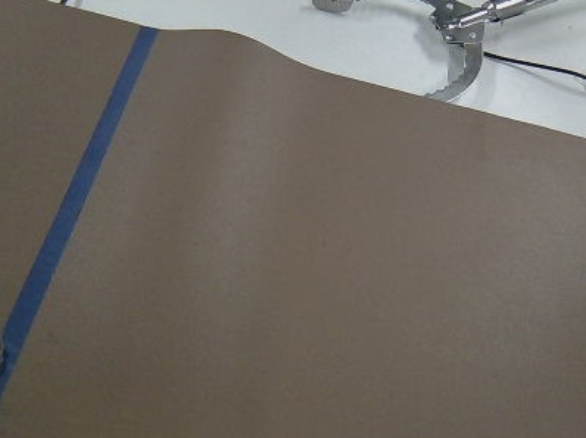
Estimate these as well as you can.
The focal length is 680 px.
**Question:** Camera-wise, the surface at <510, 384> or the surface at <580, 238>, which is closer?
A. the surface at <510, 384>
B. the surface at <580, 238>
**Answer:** A

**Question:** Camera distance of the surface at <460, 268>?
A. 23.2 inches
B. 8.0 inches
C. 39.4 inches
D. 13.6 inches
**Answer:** D

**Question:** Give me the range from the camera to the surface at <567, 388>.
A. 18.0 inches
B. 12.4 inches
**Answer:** B

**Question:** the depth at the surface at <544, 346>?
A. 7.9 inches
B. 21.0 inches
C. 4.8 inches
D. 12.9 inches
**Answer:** D

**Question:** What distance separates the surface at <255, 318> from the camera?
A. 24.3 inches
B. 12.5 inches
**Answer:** B

